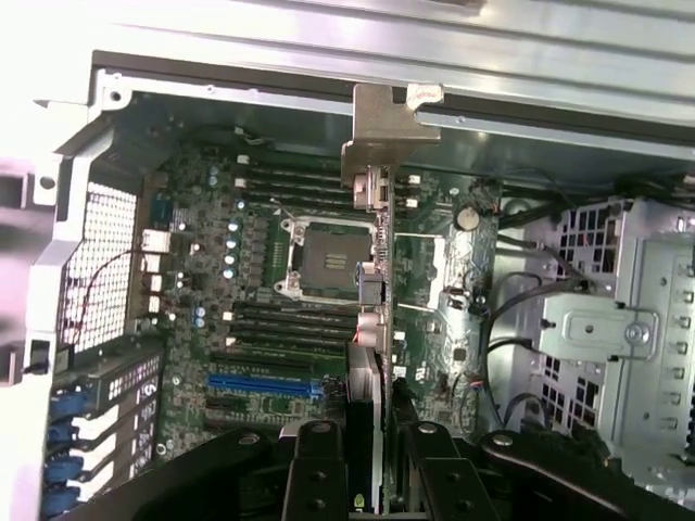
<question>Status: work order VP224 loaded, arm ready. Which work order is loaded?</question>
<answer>VP224</answer>
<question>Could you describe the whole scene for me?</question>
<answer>An open metal computer case is seen from above, with a green circuit board full of sockets and small components inside. A black gripper reaches in from the bottom and holds a circuit card edge-on, with a metal bracket at its far end. Black cables run along the right side, next to perforated metal panels.</answer>
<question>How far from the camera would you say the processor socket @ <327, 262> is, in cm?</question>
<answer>38.0</answer>
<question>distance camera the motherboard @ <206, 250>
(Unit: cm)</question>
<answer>37.8</answer>
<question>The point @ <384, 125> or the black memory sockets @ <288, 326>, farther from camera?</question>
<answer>black memory sockets</answer>
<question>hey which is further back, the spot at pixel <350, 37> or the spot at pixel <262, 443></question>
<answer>spot at pixel <350, 37></answer>
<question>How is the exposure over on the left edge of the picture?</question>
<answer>Very bright and washed out</answer>
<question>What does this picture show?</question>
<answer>It shows a black gripper holding a card over the inside of an open computer case.</answer>
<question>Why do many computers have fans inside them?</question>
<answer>Fans move air through the computer to carry heat away from its parts.</answer>
